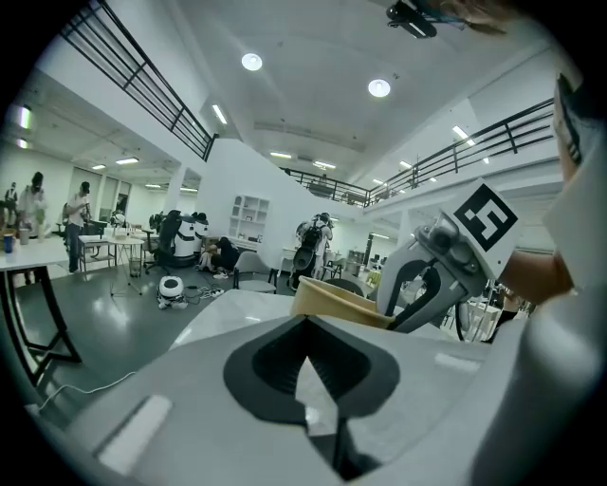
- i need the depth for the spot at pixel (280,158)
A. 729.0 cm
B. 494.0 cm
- A.
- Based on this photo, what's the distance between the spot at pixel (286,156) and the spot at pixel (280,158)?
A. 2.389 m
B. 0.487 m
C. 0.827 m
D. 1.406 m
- B.
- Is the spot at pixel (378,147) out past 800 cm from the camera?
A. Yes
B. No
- B.
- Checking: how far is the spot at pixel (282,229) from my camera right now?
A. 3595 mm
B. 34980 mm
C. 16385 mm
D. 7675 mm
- A.
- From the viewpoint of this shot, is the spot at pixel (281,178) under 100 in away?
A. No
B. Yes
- A.
